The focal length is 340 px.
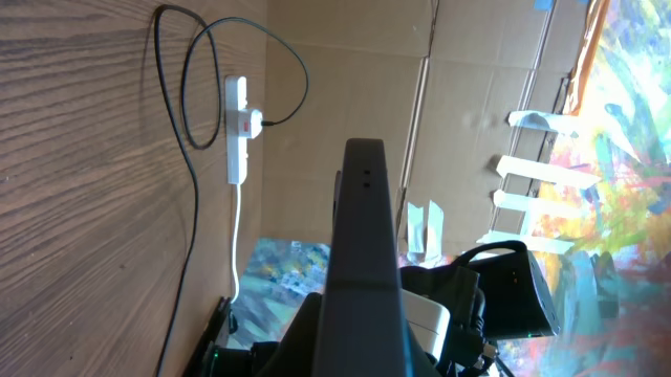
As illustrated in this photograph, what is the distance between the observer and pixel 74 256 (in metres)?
0.27

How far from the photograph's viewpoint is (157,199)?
15.61 inches

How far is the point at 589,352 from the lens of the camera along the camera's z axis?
126.9cm

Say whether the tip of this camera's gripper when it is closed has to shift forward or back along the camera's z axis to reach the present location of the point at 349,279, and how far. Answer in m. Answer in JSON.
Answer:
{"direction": "back", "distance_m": 0.018}

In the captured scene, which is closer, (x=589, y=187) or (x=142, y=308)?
(x=142, y=308)

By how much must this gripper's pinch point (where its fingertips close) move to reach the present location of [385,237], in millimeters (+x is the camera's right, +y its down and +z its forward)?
(14, -21, -7)

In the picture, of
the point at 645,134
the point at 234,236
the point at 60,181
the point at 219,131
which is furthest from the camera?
the point at 645,134

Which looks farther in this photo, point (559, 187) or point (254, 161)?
point (559, 187)

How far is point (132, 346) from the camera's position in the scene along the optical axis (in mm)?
367

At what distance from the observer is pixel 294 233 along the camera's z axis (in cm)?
110.9

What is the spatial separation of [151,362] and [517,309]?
1.379ft

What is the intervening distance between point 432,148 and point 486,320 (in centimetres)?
82.8

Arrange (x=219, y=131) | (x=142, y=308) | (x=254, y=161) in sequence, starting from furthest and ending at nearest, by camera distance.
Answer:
(x=254, y=161)
(x=219, y=131)
(x=142, y=308)

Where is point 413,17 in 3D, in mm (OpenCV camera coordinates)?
(204, -454, 894)

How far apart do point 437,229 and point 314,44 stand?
2.207 feet

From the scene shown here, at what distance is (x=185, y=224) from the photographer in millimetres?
485

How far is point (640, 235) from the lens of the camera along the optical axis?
44.20 inches

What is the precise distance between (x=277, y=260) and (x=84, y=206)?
0.91 meters

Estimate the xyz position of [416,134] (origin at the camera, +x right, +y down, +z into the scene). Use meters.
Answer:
(0.234, -0.160, 0.994)

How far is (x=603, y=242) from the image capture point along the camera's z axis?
1.13 m

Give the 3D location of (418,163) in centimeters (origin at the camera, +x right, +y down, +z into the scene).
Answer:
(24.8, -7.6, 102.4)

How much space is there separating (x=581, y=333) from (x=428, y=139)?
96.0cm

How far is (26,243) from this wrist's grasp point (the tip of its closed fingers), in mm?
240

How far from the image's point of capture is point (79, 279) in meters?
0.28

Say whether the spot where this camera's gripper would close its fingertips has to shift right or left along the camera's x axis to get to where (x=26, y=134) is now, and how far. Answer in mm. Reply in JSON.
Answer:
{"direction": "left", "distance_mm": 197}

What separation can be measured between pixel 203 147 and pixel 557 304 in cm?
128.4

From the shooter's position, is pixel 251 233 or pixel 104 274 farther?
pixel 251 233
